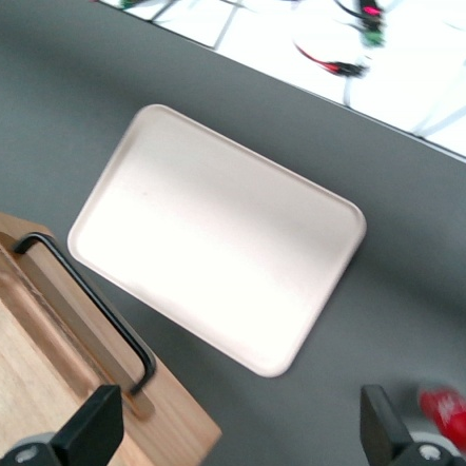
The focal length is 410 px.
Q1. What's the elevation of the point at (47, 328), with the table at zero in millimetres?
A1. 288 mm

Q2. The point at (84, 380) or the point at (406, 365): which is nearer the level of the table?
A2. the point at (406, 365)

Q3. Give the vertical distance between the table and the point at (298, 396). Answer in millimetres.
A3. 0 mm

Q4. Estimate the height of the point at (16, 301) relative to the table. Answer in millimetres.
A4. 293 mm

